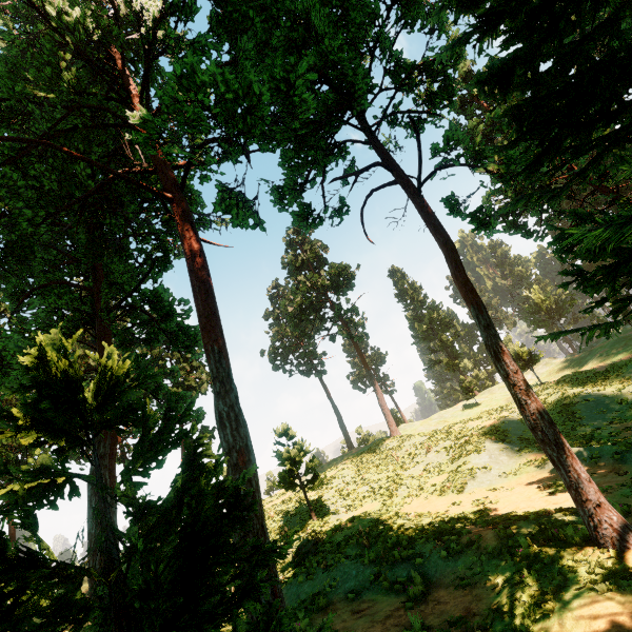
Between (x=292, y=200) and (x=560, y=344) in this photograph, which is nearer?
(x=292, y=200)

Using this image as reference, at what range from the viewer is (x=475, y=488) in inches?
688

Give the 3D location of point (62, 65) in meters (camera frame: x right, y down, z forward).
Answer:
(-8.08, -7.99, 10.93)

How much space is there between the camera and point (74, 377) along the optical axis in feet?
10.5

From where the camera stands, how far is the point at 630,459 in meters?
13.8

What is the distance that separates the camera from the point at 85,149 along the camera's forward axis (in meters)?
12.3

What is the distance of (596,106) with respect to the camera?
13.4 feet

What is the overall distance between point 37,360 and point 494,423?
28963 millimetres

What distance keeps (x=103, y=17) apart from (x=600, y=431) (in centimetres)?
2941

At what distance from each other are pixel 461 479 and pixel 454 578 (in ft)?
33.9

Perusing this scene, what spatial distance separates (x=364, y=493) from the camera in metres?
24.3

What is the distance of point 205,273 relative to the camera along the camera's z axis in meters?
9.68

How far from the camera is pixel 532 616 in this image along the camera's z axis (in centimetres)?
686

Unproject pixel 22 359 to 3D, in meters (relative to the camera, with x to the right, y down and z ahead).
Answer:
(-2.38, 0.35, 2.79)

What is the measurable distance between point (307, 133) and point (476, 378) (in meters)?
61.8

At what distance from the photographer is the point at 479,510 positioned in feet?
46.8

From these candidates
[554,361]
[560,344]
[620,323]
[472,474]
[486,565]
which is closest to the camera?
[620,323]

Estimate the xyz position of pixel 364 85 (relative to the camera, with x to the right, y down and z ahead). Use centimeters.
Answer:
(132, -618, 900)

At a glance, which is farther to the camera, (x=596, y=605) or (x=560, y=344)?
(x=560, y=344)

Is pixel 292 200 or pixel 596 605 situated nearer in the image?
pixel 596 605

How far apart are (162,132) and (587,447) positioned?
2139 cm

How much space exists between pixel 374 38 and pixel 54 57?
1060 centimetres

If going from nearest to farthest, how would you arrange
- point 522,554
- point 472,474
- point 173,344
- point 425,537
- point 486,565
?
point 522,554 < point 486,565 < point 425,537 < point 173,344 < point 472,474
